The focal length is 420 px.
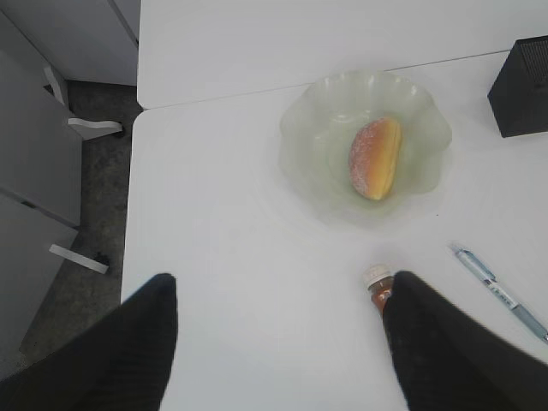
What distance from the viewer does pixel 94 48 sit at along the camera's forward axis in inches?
55.42

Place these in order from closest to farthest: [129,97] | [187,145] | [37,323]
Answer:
[187,145] < [37,323] < [129,97]

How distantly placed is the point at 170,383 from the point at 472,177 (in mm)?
462

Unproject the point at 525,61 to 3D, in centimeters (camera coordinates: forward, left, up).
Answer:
(49.9, -29.4, 15.3)

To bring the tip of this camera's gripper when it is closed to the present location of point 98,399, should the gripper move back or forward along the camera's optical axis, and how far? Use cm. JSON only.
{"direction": "back", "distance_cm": 4.8}

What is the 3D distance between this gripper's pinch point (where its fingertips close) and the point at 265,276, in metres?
0.43

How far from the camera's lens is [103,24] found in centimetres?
127.1

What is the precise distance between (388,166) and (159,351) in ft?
1.50

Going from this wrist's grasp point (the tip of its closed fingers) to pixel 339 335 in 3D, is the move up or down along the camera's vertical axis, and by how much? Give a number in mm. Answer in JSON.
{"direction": "down", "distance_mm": 139}

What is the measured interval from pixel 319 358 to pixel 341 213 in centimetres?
18.4

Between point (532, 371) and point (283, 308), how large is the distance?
1.545 ft

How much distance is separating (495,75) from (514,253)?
26.5cm

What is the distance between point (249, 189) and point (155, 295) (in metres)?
0.50

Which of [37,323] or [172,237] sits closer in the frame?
[172,237]

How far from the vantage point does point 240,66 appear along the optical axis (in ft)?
2.29

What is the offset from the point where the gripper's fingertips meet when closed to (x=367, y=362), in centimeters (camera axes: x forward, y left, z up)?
(36.6, -10.4, -16.4)

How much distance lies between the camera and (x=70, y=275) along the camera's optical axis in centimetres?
142.3

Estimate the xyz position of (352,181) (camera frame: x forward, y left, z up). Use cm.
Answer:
(55.3, -10.1, 1.4)

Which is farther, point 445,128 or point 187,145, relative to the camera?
point 187,145

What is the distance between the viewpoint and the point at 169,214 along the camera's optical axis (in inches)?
23.96

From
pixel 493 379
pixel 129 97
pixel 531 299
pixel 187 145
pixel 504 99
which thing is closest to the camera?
pixel 493 379

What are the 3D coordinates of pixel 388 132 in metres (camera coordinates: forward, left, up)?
(0.542, -0.145, 0.076)

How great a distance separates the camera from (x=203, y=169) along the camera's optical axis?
630mm

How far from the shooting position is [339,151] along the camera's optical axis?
60.4 cm

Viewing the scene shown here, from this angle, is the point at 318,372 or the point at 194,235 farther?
the point at 194,235

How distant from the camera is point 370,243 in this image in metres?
0.55

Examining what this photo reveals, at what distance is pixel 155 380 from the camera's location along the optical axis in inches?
4.05
